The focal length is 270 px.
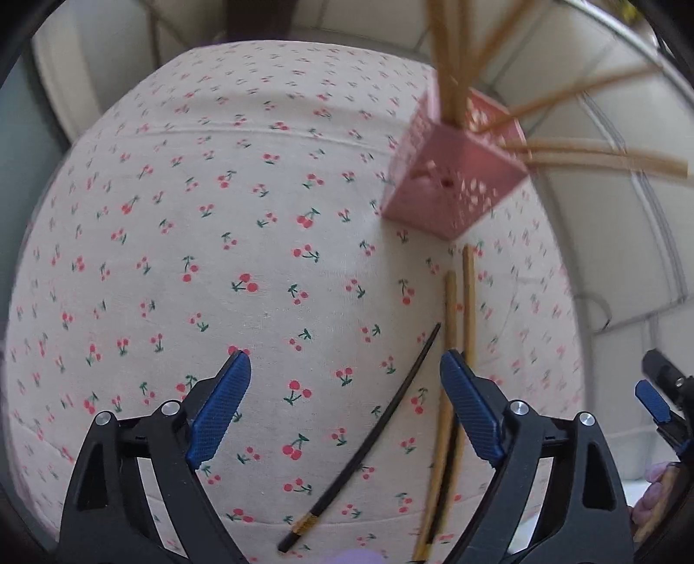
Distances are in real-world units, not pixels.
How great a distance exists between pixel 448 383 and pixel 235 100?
30.1 centimetres

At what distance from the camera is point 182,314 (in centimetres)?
14.6

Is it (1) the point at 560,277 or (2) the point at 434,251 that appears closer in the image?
(2) the point at 434,251

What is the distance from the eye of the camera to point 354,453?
0.474 ft

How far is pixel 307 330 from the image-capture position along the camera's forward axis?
0.164 m

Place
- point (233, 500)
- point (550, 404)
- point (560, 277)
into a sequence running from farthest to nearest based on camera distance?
point (560, 277) → point (550, 404) → point (233, 500)

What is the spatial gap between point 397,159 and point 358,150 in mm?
46

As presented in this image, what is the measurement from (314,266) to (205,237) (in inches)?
3.14

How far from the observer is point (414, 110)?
26.3 cm

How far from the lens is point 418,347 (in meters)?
0.178

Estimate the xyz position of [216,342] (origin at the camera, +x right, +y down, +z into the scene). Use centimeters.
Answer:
(-8.0, 3.6, 14.7)

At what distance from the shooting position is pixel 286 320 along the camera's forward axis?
0.533 ft

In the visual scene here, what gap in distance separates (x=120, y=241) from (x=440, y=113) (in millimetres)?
227

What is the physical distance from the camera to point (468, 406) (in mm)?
79

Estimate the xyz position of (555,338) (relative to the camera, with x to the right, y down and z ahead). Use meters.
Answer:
(0.222, 0.058, 0.216)

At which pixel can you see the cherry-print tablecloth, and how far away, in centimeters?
(174,217), 16.4 centimeters

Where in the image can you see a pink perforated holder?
[456,182]

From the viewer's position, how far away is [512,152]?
0.124 meters

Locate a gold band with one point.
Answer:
(306, 523)

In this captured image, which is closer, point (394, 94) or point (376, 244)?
point (376, 244)
